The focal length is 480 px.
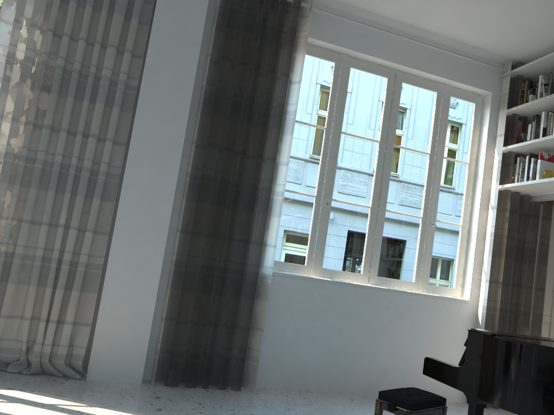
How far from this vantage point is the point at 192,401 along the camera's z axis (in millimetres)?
3181

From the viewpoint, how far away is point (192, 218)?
3662 millimetres

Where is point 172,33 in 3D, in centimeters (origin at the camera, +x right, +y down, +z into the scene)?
(-79, -135, 360)

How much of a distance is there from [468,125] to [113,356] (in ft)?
12.3

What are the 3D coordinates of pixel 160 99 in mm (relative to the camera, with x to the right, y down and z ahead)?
(-862, -847, 3548)

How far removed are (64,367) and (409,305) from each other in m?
2.79

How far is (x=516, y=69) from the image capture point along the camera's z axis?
14.7 ft

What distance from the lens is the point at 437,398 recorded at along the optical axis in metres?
2.83

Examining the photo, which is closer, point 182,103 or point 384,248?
point 182,103

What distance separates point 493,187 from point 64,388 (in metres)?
3.89

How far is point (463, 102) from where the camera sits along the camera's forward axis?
15.2 ft

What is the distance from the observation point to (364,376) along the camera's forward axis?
4.06 metres

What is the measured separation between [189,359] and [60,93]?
2.13m

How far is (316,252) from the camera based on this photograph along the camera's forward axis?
408 centimetres

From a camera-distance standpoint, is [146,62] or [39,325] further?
[146,62]

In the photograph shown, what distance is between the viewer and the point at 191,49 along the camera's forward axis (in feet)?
11.9

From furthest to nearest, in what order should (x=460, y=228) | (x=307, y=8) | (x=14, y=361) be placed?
(x=460, y=228), (x=307, y=8), (x=14, y=361)

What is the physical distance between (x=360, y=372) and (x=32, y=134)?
315cm

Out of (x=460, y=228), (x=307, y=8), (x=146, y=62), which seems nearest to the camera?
(x=146, y=62)

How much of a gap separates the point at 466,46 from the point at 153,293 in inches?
139

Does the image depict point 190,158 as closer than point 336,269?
Yes

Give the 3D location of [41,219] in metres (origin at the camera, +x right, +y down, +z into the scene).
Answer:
(-1.63, 0.04, 3.33)

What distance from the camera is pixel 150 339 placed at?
3.55 metres
